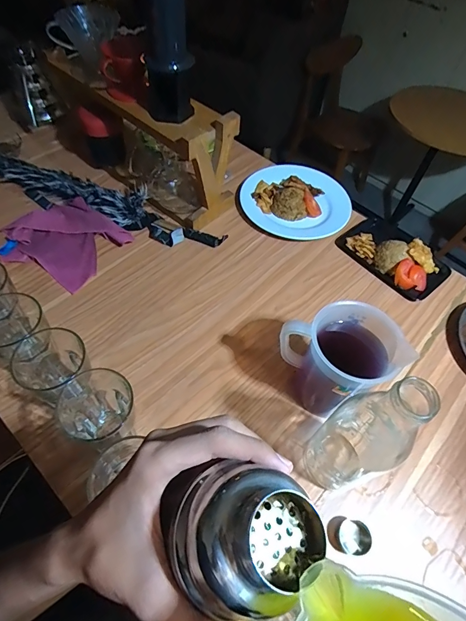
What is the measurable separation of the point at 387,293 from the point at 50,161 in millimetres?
855

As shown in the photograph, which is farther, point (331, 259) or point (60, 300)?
point (331, 259)

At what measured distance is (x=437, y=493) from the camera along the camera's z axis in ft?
1.691

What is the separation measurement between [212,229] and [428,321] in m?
0.480

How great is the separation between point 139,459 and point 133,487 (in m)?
0.017

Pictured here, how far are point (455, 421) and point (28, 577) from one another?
0.602m

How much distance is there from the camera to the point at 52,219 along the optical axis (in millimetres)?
743

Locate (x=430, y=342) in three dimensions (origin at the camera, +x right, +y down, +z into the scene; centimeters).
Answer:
(36.3, 5.8, 65.9)

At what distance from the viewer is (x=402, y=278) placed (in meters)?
0.712

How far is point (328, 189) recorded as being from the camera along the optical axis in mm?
851

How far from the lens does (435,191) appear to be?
2.271 m

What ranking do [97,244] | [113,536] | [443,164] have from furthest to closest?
[443,164]
[97,244]
[113,536]

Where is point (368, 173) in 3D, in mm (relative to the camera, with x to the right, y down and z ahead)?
(955, -968, 2516)

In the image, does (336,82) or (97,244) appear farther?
(336,82)

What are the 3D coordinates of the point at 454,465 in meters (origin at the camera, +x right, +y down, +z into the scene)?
(0.333, 0.233, 0.539)

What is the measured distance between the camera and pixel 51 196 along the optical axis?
31.36 inches

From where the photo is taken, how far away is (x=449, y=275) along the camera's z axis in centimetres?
73.7

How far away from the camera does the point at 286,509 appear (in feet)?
0.598

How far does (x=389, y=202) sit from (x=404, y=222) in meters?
0.198

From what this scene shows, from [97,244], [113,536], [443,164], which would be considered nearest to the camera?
[113,536]

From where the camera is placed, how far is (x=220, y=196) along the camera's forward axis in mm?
794

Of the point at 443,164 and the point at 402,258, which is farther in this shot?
the point at 443,164

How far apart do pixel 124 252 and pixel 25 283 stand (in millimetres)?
190
